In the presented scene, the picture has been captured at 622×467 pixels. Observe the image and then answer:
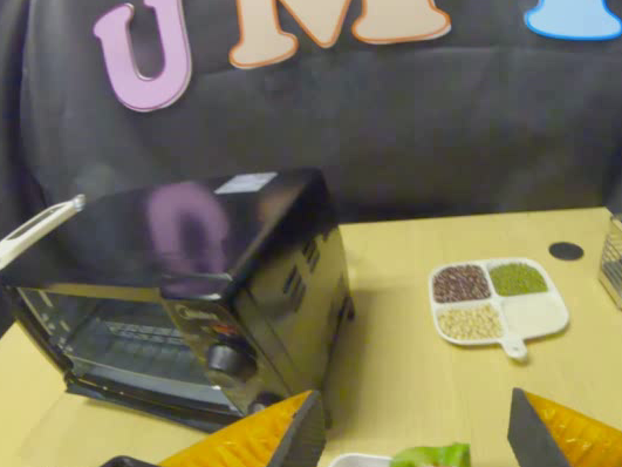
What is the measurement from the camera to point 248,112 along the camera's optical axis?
65.2 cm

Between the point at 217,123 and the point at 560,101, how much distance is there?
0.60 metres

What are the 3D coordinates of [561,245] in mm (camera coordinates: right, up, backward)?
(336, -17, -440)

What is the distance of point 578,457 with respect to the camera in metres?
0.07

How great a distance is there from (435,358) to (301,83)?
1.678ft

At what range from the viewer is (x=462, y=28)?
18.45 inches

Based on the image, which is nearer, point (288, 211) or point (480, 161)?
point (288, 211)

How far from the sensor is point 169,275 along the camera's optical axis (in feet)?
0.80

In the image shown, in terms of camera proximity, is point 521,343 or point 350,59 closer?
point 521,343

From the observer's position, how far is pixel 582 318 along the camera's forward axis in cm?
32.0

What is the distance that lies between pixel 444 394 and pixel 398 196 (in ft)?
1.41

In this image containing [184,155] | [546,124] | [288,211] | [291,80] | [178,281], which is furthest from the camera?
[184,155]

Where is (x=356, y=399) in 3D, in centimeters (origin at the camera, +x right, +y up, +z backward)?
(3.3, -17.3, -32.0)

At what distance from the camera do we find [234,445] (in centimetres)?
10.2

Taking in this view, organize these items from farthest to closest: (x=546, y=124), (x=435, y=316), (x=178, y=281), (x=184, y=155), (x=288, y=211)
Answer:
(x=184, y=155), (x=546, y=124), (x=435, y=316), (x=288, y=211), (x=178, y=281)

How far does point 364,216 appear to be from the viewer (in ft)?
2.28

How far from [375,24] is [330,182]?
320 millimetres

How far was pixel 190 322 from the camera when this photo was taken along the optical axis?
228 mm

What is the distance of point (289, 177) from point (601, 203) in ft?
1.82

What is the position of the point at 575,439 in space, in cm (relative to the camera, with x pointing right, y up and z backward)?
(7.3, -7.2, -7.8)

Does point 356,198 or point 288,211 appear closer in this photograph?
point 288,211

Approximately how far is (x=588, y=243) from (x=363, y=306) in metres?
0.33

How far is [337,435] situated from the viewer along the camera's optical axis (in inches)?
11.37
